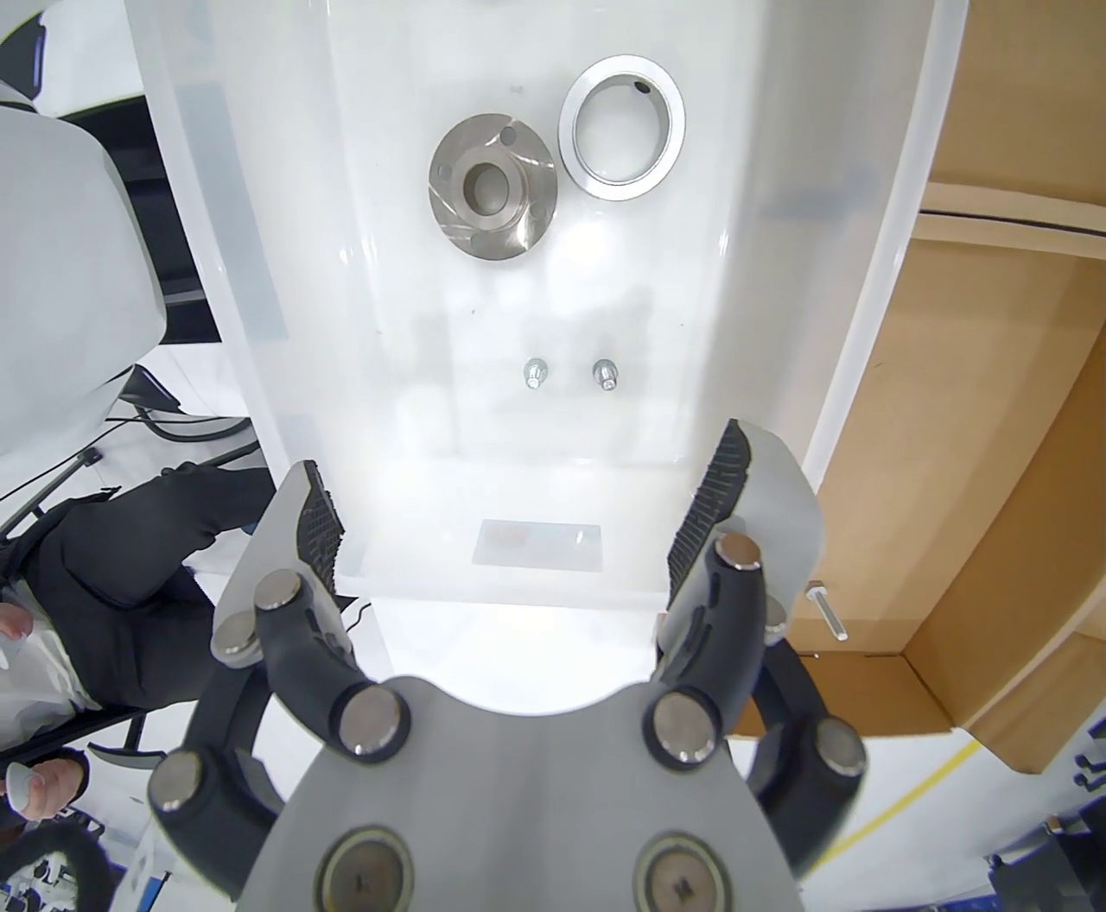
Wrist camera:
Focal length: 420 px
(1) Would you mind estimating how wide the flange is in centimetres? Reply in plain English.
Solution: About 5.4 centimetres.
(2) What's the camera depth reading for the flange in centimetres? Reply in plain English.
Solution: About 16.7 centimetres from the camera.
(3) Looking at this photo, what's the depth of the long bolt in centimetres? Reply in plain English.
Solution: Approximately 27.2 centimetres.
